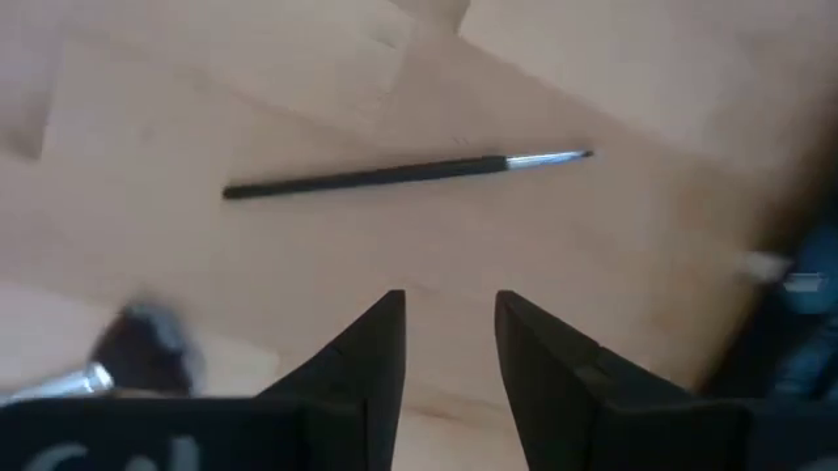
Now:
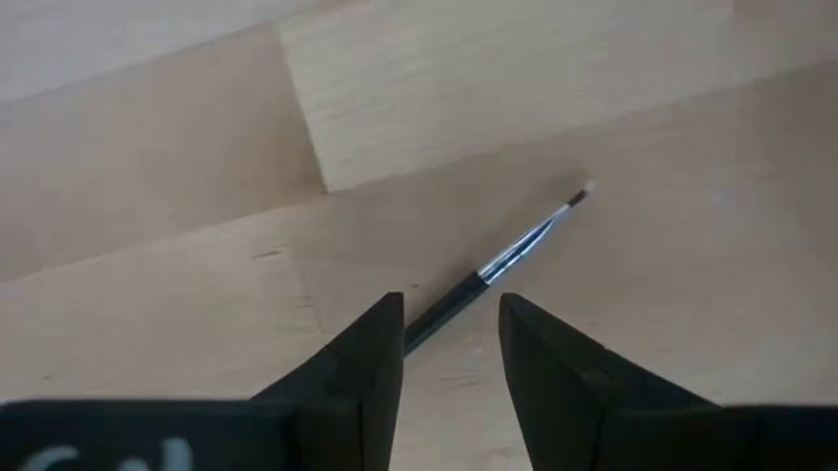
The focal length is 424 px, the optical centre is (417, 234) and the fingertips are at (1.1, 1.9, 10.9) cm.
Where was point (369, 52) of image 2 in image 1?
out of view
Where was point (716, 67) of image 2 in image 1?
[690, 132]
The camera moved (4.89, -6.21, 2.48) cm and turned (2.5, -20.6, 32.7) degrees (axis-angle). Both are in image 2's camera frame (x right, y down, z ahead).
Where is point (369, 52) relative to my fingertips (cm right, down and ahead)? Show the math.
Match in image 1: out of view, so can't triangulate
Estimated depth ≈ 10.5 cm
Right of the camera = (x − centre x) × depth ÷ focal length = (369 − 417) × 10.5 ÷ 424 = -1.2 cm
Down from the camera = (y − centre y) × depth ÷ focal length = (52 − 234) × 10.5 ÷ 424 = -4.5 cm
Offset = (right, down, depth) − fingertips = (-1.2, -4.5, 10.5) − (1.1, 1.9, 10.9) = (-2.3, -6.4, -0.4) cm
Is that point where the fingertips would close? no
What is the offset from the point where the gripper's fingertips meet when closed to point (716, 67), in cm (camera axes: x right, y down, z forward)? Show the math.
Match in image 1: (690, 132)
Lens distortion: small
Without the rotation = (690, 132) rotated by (-2.5, 20.6, -32.7) degrees = (818, -102)
Disparity in y = -102 − 67 = -169 px
Pixels from centre = -102 − 234 = -336 px
Depth = (focal length × move down − pixels from centre × move ahead) ÷ disparity = (424 × (-6.21) − (-336) × 2.48) ÷ (-169) = (-2633.04 − (-833.28)) ÷ (-169) = -1799.76 ÷ (-169) = 10.6 cm
Right of the camera ≈ 7.6 cm
Down from the camera ≈ -4.3 cm
Offset = (right, down, depth) − fingertips = (7.6, -4.3, 10.6) − (1.1, 1.9, 10.9) = (6.5, -6.2, -0.3) cm
Is that point where the fingertips would close? no
